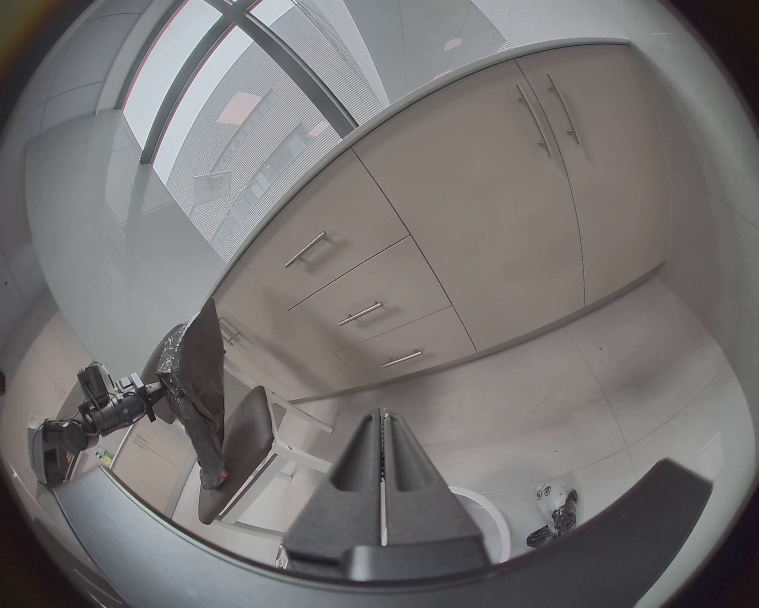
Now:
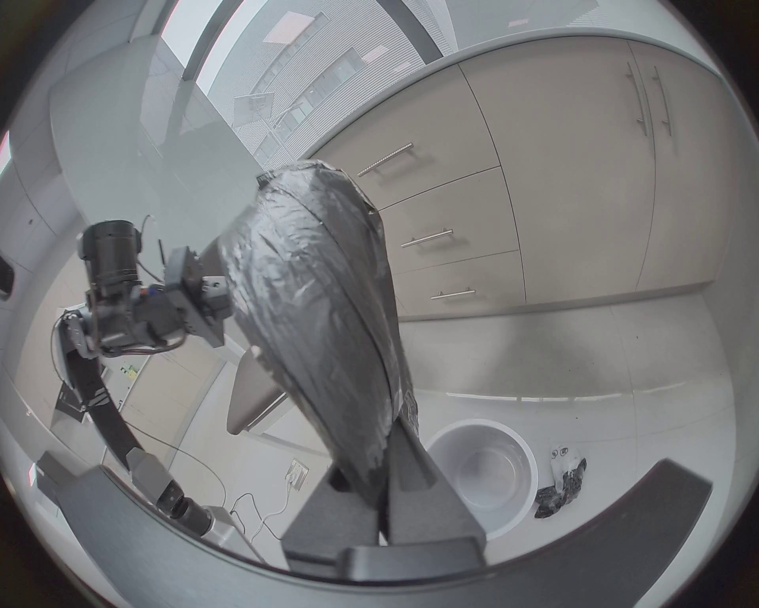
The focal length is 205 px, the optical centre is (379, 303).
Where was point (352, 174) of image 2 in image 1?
[278, 268]
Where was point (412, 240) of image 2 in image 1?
[349, 317]
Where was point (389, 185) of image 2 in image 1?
[315, 270]
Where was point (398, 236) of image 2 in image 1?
[335, 314]
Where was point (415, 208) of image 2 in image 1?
[343, 288]
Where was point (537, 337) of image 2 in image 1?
[497, 379]
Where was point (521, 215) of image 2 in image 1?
[442, 274]
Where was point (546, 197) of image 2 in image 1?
[462, 253]
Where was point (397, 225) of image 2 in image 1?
[331, 305]
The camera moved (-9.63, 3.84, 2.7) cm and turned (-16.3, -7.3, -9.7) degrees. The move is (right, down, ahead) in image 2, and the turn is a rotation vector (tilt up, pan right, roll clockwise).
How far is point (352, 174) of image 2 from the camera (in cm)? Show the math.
Match in image 1: (278, 268)
Lens distortion: too large to triangulate
Depth by eye ≈ 46.1 cm
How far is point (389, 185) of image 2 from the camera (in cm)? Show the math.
Match in image 1: (315, 270)
Lens distortion: too large to triangulate
Depth by eye ≈ 45.6 cm
